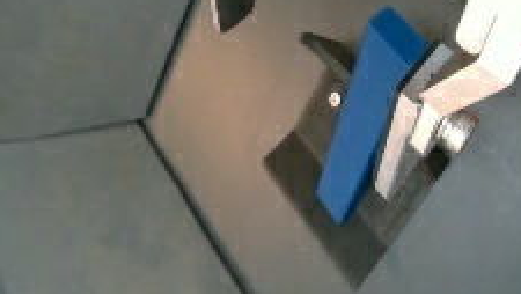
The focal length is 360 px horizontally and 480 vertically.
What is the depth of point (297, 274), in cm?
37.1
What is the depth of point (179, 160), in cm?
44.5
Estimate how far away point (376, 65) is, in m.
0.211
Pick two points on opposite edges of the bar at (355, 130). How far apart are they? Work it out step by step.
Actual span ≈ 14.8 cm
Edges: (323, 204), (404, 20)
Apparent span = √((404 - 323)² + (204 - 20)²) = 201 px
